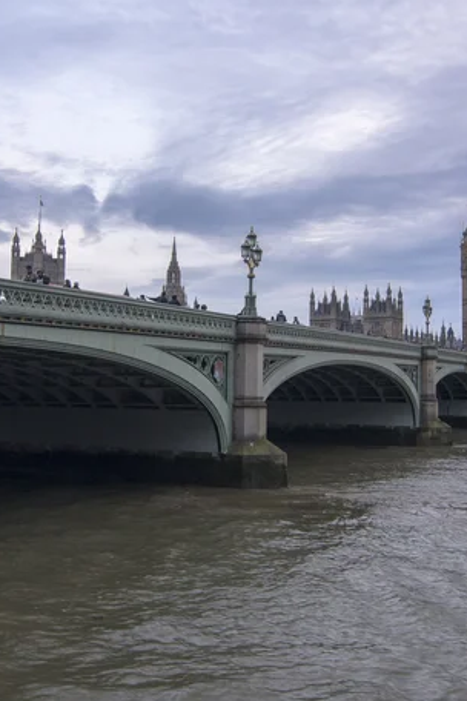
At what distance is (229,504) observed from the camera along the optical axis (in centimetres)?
2029

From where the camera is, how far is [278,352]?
2626cm

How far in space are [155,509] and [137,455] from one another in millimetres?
5587

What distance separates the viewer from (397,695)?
8.21 metres

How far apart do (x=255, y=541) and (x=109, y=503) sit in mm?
6054

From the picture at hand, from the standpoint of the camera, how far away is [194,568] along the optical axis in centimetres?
1379

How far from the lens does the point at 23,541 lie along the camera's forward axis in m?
16.1

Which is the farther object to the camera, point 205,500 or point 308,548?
point 205,500

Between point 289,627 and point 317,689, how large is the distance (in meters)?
2.06

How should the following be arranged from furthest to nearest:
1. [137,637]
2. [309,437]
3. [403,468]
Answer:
[309,437] > [403,468] > [137,637]

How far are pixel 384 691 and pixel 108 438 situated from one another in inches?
733

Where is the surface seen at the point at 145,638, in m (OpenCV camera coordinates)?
(-1.07, 3.49, 9.98)

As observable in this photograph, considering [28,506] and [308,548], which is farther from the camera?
[28,506]

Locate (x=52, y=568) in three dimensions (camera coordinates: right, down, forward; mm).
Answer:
(-3053, 3676, 13902)

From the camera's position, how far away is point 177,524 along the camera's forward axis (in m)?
17.7

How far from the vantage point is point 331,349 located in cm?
3021

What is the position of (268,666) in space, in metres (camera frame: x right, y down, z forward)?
(0.38, 3.46, 9.05)

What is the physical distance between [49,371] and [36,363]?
5.40 ft

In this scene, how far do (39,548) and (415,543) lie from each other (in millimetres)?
7199

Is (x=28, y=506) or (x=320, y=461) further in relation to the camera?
(x=320, y=461)

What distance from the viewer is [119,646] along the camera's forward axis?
970 cm

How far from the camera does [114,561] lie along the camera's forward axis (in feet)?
46.9

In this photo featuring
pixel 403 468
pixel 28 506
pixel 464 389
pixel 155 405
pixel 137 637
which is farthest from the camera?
pixel 464 389
